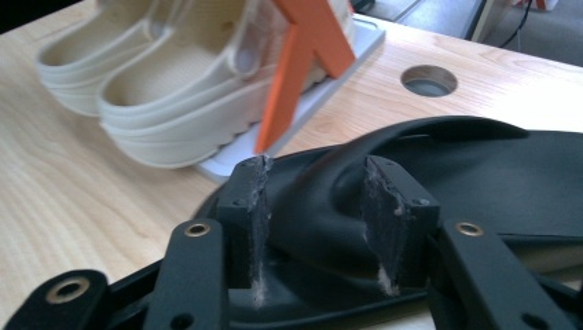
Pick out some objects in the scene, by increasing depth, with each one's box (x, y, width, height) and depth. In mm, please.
- white clog shoe: [98, 0, 257, 168], 194 mm
- white clog shoe: [37, 0, 146, 116], 228 mm

